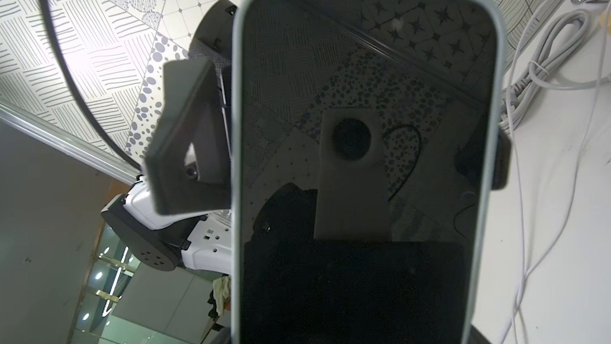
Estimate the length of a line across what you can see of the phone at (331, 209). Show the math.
Actual span ~ 7.6 cm
Endpoints: (233, 207), (483, 213)
Span in pixels = sqrt((483 - 233)**2 + (213 - 207)**2) = 250 px
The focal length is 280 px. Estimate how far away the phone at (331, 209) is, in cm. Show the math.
Depth = focal length * actual span / span in pixels = 280 * 7.6 / 250 = 8.5 cm
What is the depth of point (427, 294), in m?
0.09
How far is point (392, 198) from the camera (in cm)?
8.5
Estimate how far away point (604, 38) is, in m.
0.36
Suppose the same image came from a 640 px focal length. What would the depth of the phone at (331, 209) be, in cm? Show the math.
Depth = focal length * actual span / span in pixels = 640 * 7.6 / 250 = 19.5 cm
